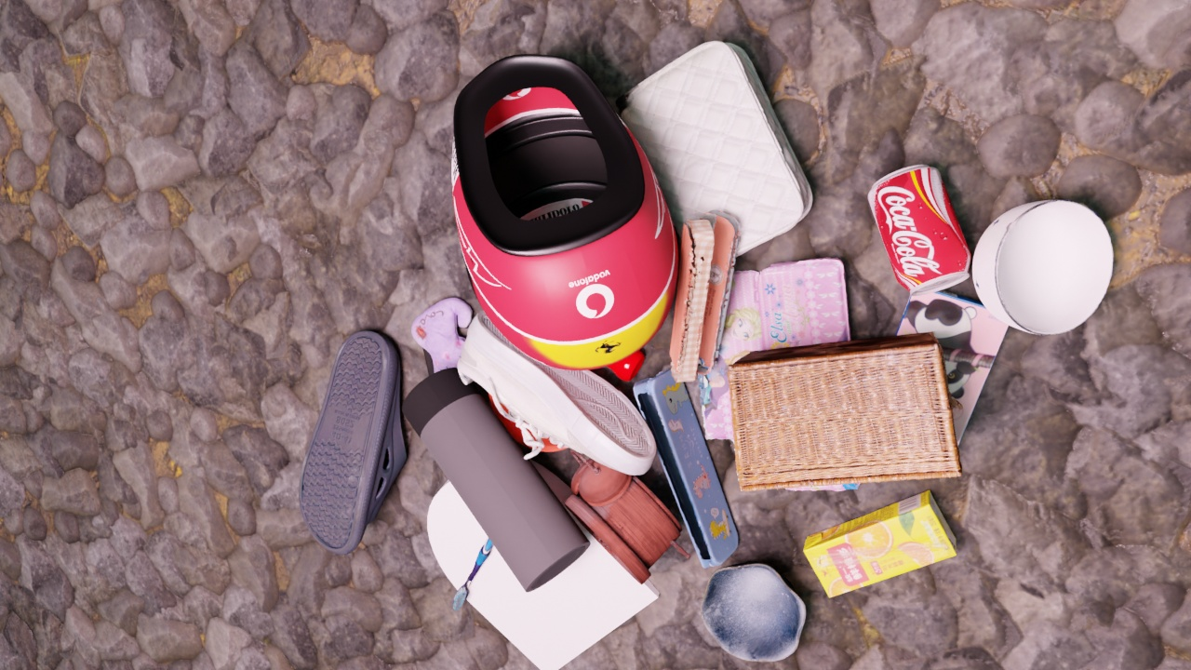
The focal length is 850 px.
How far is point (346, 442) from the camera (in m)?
1.004
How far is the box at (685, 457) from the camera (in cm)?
89.5
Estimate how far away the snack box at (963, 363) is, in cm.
80.2
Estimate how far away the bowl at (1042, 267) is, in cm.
73.2
